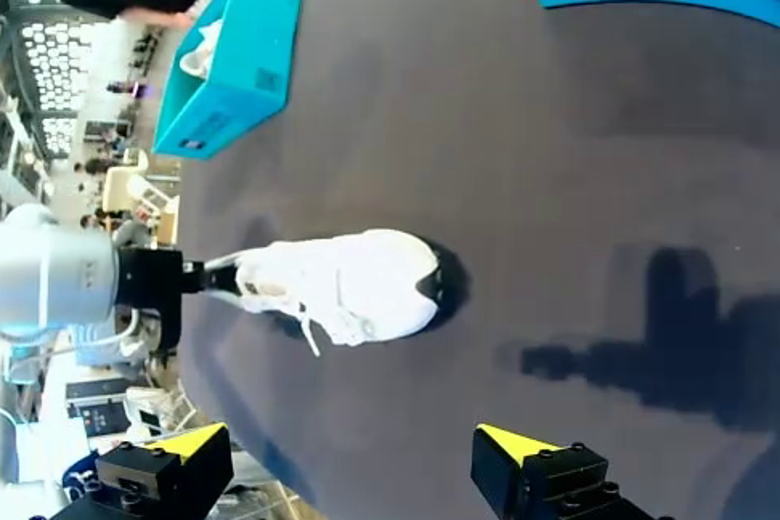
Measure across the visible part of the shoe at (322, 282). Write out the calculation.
True size: about 9.2 cm
Endpoints: (317, 239), (330, 340)
Size in the image = sqrt((330 - 317)^2 + (340 - 239)^2) = 102 px
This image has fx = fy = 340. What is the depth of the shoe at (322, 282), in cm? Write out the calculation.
Distance = focal length * true size / size in the image = 340 * 9.2 / 102 = 30.7 cm
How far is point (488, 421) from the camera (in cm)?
27.3
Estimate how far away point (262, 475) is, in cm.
150.6
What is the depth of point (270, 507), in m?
2.187
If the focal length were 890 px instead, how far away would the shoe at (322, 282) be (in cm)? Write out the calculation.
Distance = focal length * true size / size in the image = 890 * 9.2 / 102 = 80.3 cm
